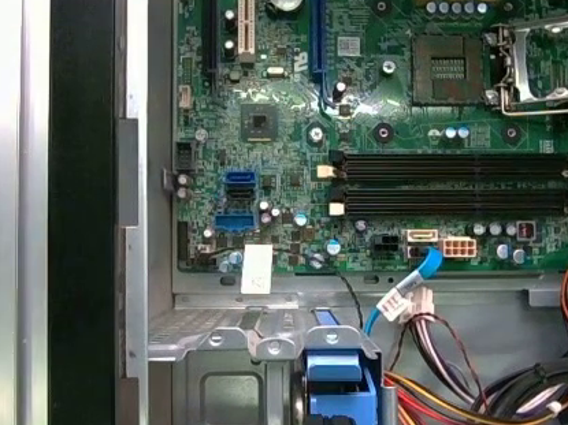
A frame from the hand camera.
what's the real distance the point at (108, 334) to the point at (301, 414)
[cm]
6.8 cm
Find the real distance, not the image one, between the motherboard located at (403, 73) and the point at (125, 291). [cm]
22.6 cm
What distance is there between the point at (554, 157) and the point at (123, 358), in cm?
26.7 cm
Which is further into the scene, the point at (125, 291) or the motherboard located at (403, 73)?
the motherboard located at (403, 73)
how far away is the point at (41, 28) from the camera in this shot
[cm]
34.1 cm
How far from the camera would you say the point at (123, 358) is, in cm?
16.0 cm
Estimate how far from the lens the point at (108, 334) is. [cm]
15.6 cm
